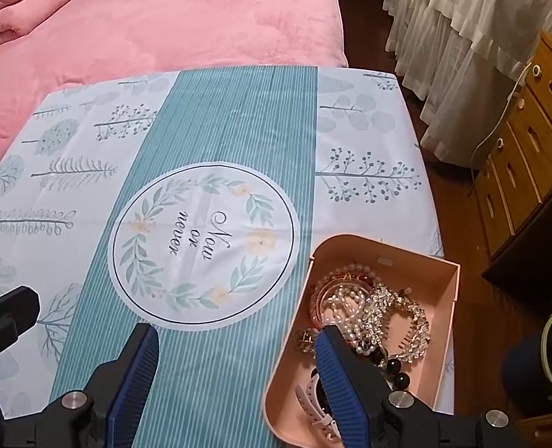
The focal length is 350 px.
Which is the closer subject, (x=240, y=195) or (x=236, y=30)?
(x=240, y=195)

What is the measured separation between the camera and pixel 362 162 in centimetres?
40.3

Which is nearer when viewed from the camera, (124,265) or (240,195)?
(124,265)

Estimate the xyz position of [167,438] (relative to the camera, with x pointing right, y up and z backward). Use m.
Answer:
(-0.087, -0.180, -0.238)

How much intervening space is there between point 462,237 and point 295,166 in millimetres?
960

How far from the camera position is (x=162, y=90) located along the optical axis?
0.51 meters

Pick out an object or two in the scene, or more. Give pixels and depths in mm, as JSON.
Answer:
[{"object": "tangled jewelry", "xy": [367, 313], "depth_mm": 277}, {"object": "pink tray", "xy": [449, 307], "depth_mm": 261}, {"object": "counter", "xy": [222, 133], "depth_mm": 438}]

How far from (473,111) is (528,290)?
65.5 cm

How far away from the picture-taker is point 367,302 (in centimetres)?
28.2

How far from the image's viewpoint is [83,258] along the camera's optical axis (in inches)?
13.34

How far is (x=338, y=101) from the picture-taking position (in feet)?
1.54

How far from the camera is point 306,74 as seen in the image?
0.51 m

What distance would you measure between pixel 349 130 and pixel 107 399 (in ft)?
1.40

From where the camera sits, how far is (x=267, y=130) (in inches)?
17.26

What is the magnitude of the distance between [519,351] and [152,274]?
1.04 m

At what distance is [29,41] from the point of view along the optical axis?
113.8 cm

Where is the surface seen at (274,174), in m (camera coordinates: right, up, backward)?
(-0.001, 0.057, -0.395)

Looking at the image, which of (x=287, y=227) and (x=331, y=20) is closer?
(x=287, y=227)
